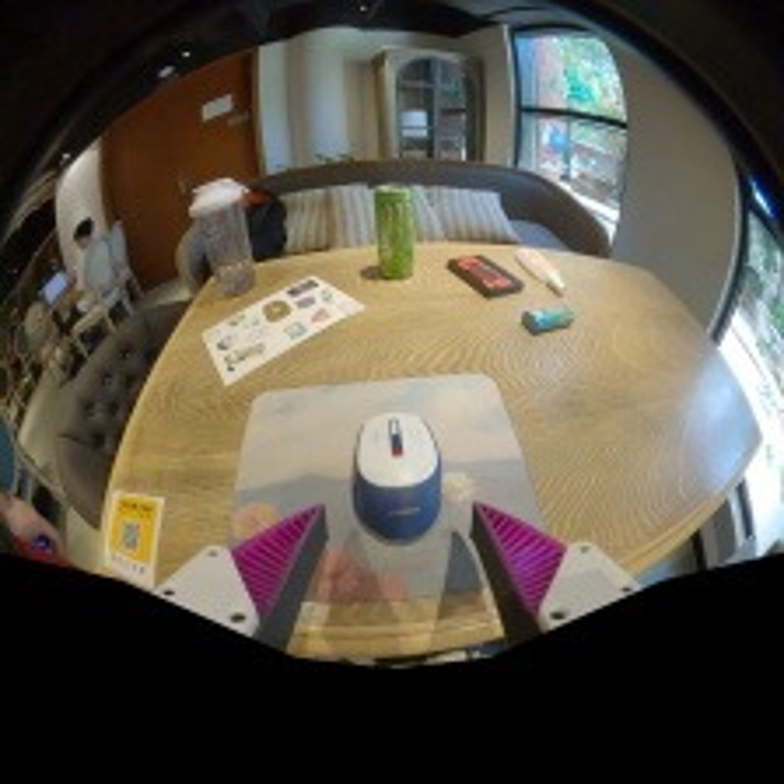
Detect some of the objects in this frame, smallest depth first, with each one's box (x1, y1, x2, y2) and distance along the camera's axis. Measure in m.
white and blue computer mouse: [354, 413, 441, 539], 0.198 m
mouse pad: [228, 374, 542, 606], 0.275 m
clear plastic cup: [189, 178, 256, 298], 0.355 m
small blue green packet: [522, 304, 574, 336], 0.364 m
green can: [374, 186, 416, 280], 0.382 m
white sticker sheet: [203, 276, 364, 385], 0.389 m
black and red box: [448, 256, 525, 298], 0.451 m
white tube: [514, 248, 564, 294], 0.480 m
striped pillow: [413, 186, 448, 242], 1.072 m
striped pillow: [329, 182, 378, 248], 1.089 m
striped pillow: [427, 186, 518, 245], 1.089 m
striped pillow: [280, 189, 329, 256], 1.161 m

